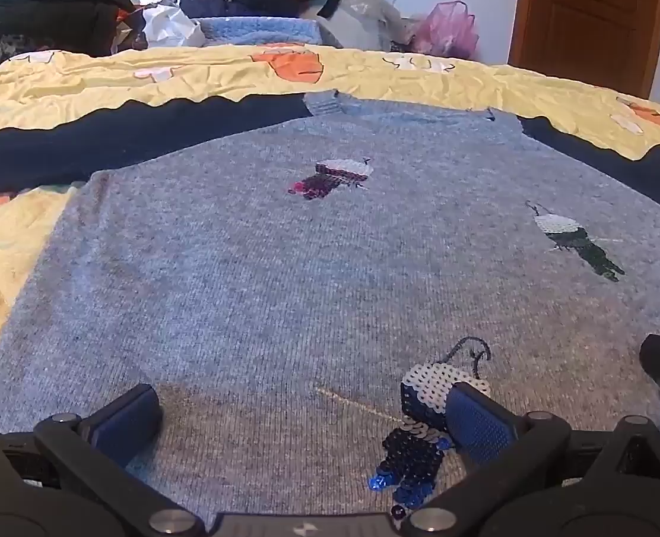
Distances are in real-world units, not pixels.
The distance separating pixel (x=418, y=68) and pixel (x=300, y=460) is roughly 0.559 m.
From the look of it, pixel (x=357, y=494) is 0.118 m from the camera.
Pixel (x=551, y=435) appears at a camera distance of 0.083 m.
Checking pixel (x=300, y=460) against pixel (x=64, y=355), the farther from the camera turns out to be pixel (x=64, y=355).
